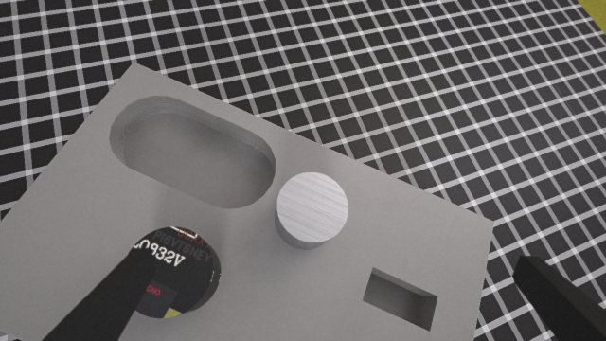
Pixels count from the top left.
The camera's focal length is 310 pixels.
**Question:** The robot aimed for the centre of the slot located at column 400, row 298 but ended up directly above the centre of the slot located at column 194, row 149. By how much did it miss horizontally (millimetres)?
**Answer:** 124

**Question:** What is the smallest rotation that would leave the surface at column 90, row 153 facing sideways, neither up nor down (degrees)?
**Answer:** 90

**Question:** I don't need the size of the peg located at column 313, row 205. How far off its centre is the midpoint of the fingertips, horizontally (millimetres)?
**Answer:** 26

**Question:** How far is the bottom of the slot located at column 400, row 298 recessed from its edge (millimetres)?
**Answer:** 16

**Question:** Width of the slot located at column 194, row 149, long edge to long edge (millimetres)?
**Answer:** 44

